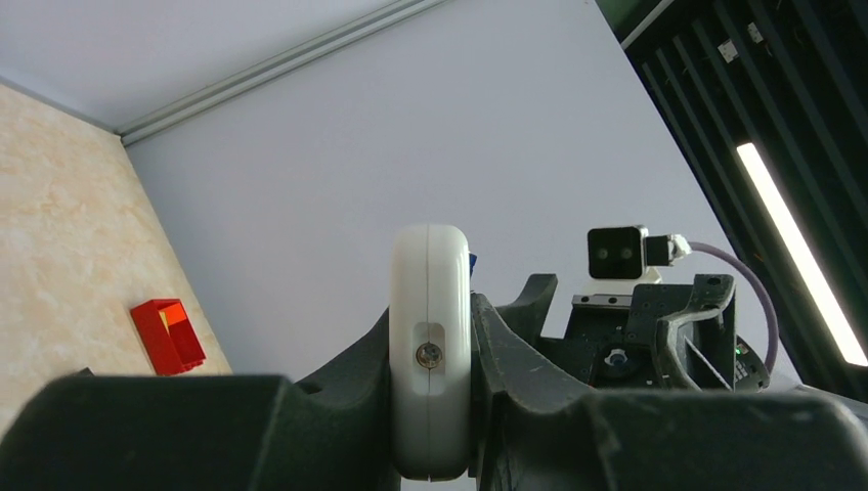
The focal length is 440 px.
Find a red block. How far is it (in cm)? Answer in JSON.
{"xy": [167, 335], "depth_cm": 56.9}
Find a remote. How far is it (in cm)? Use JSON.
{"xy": [431, 348], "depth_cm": 9.2}
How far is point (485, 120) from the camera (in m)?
0.87
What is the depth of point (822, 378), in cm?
243.5
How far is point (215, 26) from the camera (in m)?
0.67
